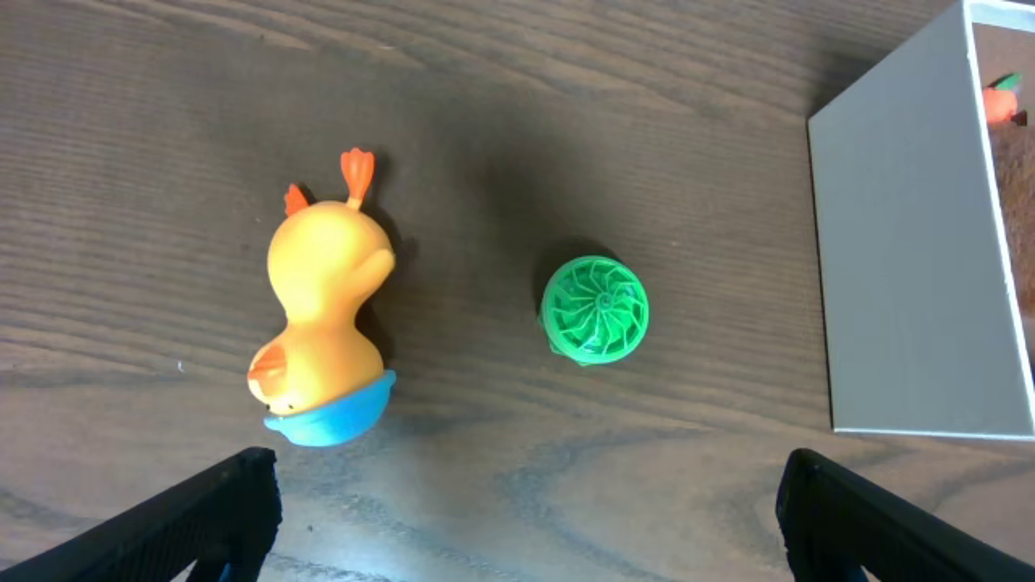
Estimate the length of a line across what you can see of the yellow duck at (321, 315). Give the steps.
Real size ≈ 10.1 cm
Edges: (321, 202), (321, 445)
Size in pixels = 445 - 202 = 243 px
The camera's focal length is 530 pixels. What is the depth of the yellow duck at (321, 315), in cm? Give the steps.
Depth = focal length × real size / size in pixels = 530 × 10.1 / 243 = 22.0 cm
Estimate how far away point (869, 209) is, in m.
0.263
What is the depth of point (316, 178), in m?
0.268
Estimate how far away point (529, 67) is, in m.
0.300
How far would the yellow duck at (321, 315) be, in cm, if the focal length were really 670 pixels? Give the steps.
Depth = focal length × real size / size in pixels = 670 × 10.1 / 243 = 27.8 cm
